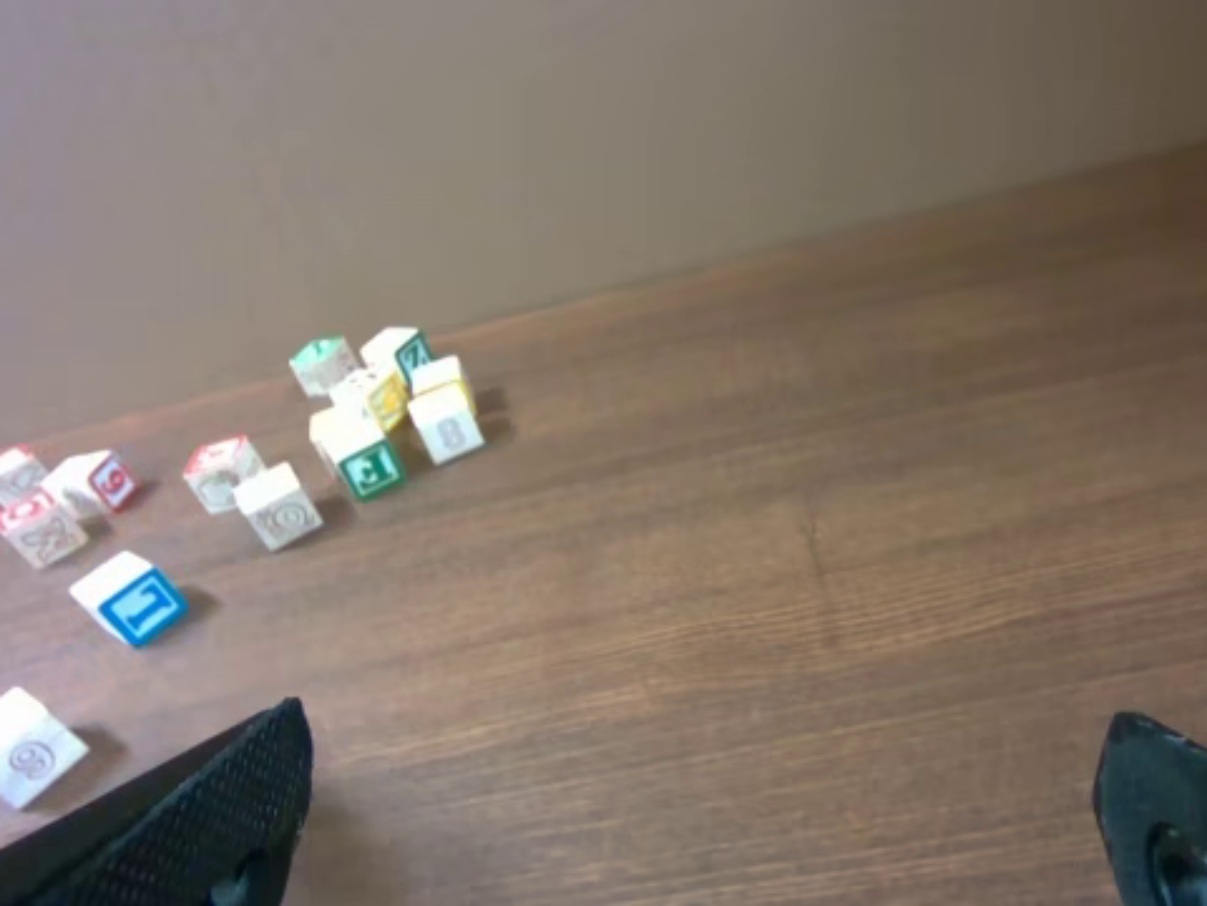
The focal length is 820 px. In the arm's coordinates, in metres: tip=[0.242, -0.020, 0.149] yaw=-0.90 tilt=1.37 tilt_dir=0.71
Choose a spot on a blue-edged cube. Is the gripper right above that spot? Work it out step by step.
Blue-edged cube: pixel (126, 592)
Spot straight below the gripper: below the image
Gap right in the image ~ -0.307 m
Gap up in the image ~ 0.209 m
Image right, in the arm's axes = (cos(yaw), sin(yaw)) = (cos(-0.90), sin(-0.90)) = (0.622, -0.783)
Image up, in the arm's axes = (-sin(yaw), cos(yaw)) = (0.783, 0.622)
Move = gap right * image right + gap up * image up = -0.307 * (0.622, -0.783) + 0.209 * (0.783, 0.622) = (-0.027, 0.370) m
Goal = tip + move = (0.242, -0.020) + (-0.027, 0.370) = (0.215, 0.350) m
Distance to move = sqrt((-0.027)**2 + 0.370**2) = 0.371 m
Lined up (within 0.02 m)? 0.371 >= 0.02, so no
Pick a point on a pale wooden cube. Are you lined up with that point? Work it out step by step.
Pale wooden cube: pixel (16, 746)
Spot straight below the gripper: below the image
Gap right in the image ~ -0.305 m
Gap up in the image ~ 0.129 m
Image right, in the arm's axes = (cos(yaw), sin(yaw)) = (cos(-0.90), sin(-0.90)) = (0.622, -0.783)
Image up, in the arm's axes = (-sin(yaw), cos(yaw)) = (0.783, 0.622)
Move = gap right * image right + gap up * image up = -0.305 * (0.622, -0.783) + 0.129 * (0.783, 0.622) = (-0.089, 0.319) m
Goal = tip + move = (0.242, -0.020) + (-0.089, 0.319) = (0.153, 0.299) m
Distance to move = sqrt((-0.089)**2 + 0.319**2) = 0.331 m
Lined up (within 0.02 m)? 0.331 >= 0.02, so no
